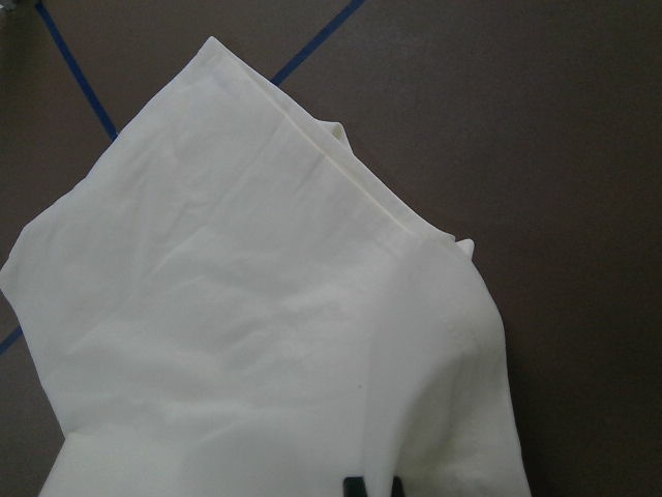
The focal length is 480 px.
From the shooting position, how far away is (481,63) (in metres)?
0.336

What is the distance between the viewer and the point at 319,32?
1.308 ft

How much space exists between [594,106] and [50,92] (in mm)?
528

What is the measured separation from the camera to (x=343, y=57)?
1.255 feet

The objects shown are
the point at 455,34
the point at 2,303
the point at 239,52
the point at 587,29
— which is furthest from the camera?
the point at 2,303

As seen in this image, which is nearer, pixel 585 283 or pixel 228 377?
pixel 585 283

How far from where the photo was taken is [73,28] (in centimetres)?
53.4

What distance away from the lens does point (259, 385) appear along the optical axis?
0.305m

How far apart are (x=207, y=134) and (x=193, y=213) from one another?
76 mm

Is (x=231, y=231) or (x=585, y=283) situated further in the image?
(x=231, y=231)

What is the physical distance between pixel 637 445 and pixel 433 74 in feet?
0.868

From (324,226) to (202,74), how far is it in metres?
0.208

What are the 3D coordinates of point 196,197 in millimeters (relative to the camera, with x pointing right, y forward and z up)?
(-109, 383, 40)

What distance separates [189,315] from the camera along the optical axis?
347mm

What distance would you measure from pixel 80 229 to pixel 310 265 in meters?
0.236

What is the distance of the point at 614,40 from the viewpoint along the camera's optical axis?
304 mm

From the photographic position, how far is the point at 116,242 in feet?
1.322

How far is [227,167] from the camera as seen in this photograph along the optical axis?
1.256 feet

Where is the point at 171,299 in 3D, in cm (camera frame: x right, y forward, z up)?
(-12.1, 36.0, -4.0)

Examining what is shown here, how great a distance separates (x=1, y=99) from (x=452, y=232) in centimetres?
54.8

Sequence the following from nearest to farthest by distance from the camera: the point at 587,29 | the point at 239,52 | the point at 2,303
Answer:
the point at 587,29 < the point at 239,52 < the point at 2,303

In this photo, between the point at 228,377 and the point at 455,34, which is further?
the point at 455,34

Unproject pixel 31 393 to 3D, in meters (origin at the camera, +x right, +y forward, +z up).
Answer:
(-0.265, 0.421, -0.130)
